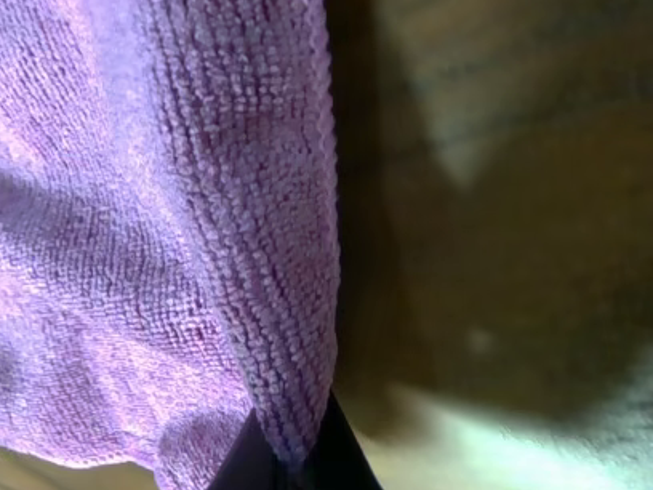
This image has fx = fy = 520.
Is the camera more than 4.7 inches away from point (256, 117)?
No
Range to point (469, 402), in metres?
Approx. 0.091 metres
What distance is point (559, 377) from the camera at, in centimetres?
Approx. 8.2 centimetres
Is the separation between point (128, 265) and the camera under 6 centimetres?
No
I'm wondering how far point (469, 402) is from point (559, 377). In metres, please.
Approx. 0.016 metres
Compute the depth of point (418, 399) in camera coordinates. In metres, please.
Approx. 0.096 metres
